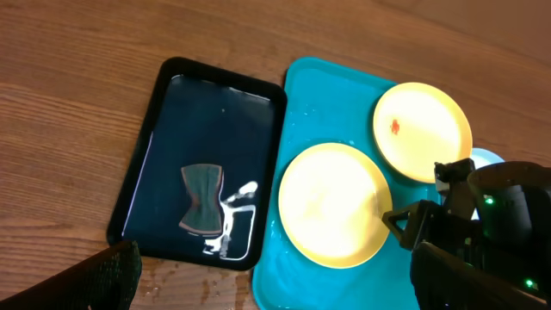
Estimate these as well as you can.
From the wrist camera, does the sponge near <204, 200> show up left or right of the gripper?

left

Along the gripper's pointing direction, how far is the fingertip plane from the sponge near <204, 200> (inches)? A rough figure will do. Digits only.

10

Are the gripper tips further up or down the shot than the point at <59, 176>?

down

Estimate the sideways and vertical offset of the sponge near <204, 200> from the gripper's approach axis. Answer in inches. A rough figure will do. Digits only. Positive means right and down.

(-4, 6)

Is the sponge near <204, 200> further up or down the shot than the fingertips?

up

